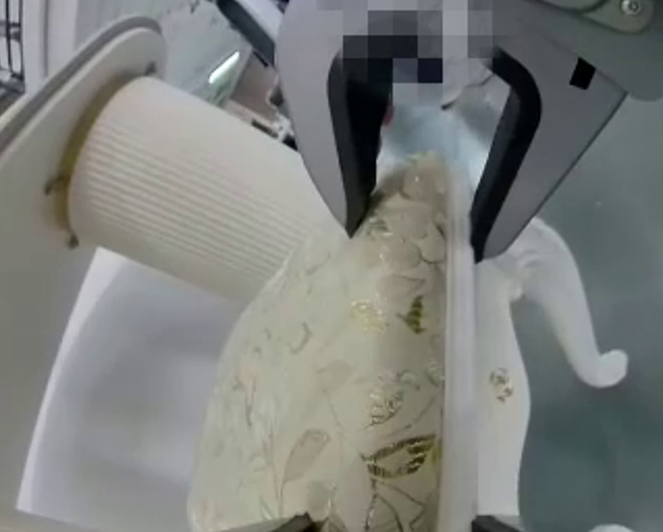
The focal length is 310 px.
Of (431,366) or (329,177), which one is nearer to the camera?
(431,366)

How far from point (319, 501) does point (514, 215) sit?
0.13 m

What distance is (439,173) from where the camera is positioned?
5.37 inches

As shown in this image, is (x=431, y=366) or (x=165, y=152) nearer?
(x=431, y=366)

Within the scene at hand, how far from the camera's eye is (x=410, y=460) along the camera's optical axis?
0.07 metres

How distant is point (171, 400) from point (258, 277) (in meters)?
0.39

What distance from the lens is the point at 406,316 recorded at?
0.10 m

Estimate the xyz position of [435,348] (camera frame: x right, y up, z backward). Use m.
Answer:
(0.032, -0.025, -0.092)

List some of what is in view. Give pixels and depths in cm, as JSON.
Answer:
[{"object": "stool", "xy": [339, 400], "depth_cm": 9.5}]

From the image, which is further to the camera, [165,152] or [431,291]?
[165,152]

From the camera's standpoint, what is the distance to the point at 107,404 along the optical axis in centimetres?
56.0

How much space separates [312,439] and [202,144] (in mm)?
443

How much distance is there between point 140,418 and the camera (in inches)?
22.57

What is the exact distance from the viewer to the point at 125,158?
1.276ft

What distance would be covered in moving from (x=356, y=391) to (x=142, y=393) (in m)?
0.69

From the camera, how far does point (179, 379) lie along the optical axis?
0.66m

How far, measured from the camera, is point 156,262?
46.4 centimetres

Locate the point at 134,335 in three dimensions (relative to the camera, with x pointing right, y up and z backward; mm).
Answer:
(-443, -130, -654)
